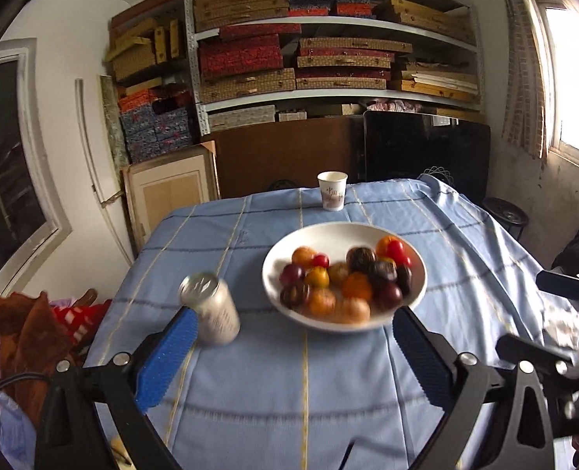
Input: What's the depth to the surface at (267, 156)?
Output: about 1.33 m
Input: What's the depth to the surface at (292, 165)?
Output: about 1.35 m
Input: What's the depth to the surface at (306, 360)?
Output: about 0.27 m
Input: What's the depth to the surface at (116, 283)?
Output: about 1.23 m
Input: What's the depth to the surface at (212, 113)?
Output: about 1.26 m
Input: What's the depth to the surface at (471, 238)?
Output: about 0.42 m
